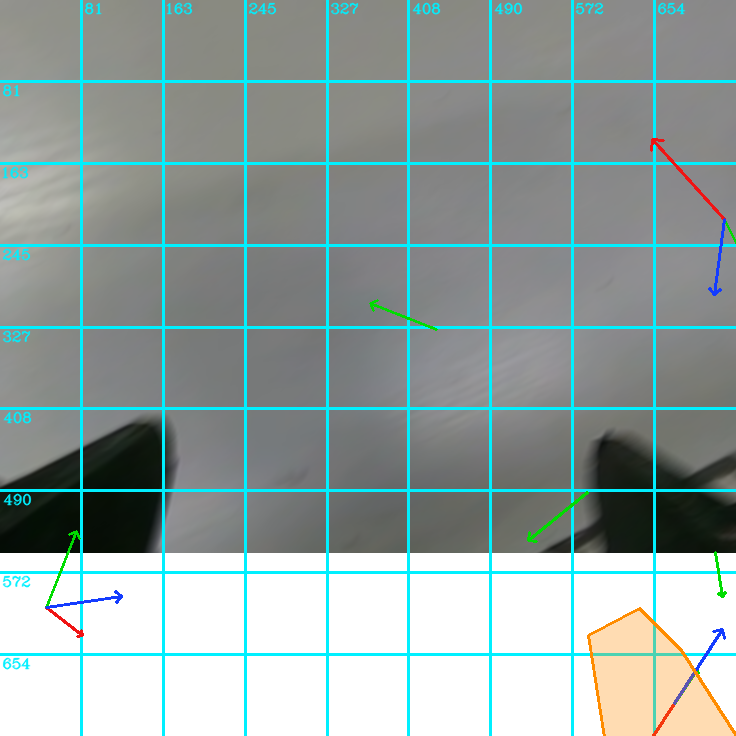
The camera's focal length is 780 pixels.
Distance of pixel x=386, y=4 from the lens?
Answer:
315mm
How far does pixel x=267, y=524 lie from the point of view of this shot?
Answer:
311mm
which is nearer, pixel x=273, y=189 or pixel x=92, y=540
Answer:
pixel x=92, y=540
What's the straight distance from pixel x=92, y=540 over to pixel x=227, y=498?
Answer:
197mm
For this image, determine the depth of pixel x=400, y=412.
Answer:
326mm
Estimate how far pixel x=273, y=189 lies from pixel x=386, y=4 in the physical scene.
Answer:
85mm
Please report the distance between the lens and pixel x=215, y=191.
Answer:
298mm
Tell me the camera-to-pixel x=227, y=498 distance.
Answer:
305mm
